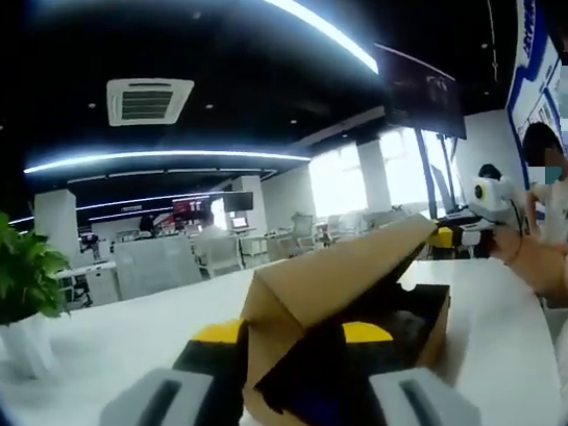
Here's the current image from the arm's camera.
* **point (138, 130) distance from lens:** 2.57m
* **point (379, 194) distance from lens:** 4.48m
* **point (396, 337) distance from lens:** 0.22m
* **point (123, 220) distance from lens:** 4.63m
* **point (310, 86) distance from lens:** 2.74m
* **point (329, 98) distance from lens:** 3.13m
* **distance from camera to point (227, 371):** 0.07m
